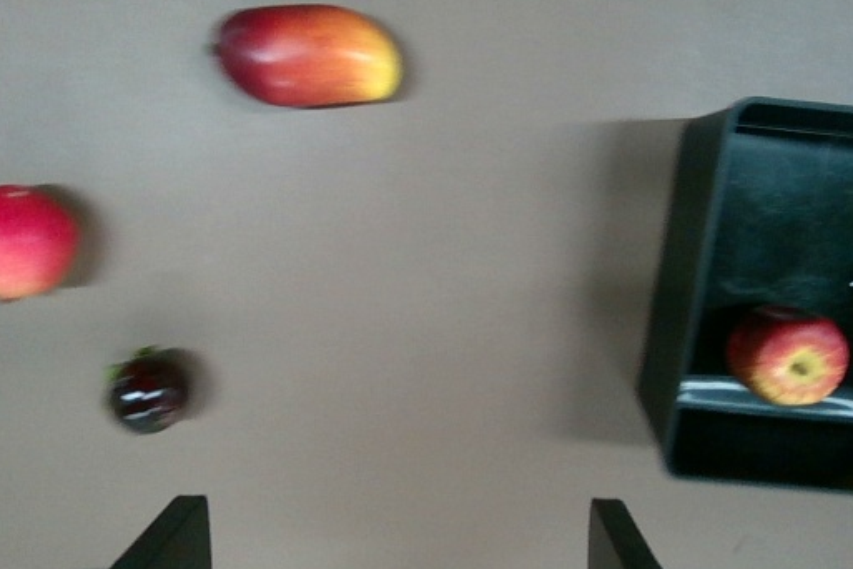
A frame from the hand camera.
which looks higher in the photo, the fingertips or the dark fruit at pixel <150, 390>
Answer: The dark fruit at pixel <150, 390>
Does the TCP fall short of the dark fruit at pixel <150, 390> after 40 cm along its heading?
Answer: Nope
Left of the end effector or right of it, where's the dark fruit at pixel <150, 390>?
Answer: left
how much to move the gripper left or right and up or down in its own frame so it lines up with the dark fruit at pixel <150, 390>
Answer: Left 20.3 cm, down 4.0 cm
